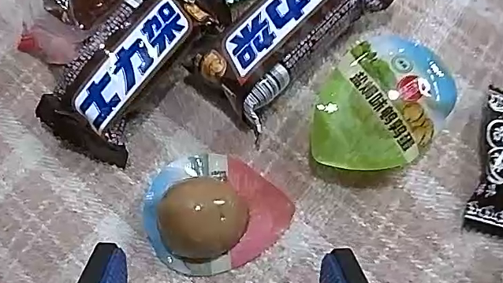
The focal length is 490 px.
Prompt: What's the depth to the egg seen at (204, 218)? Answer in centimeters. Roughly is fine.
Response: Estimated at 15 cm.

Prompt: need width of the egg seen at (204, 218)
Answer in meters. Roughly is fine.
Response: I'd put it at 0.03 m.

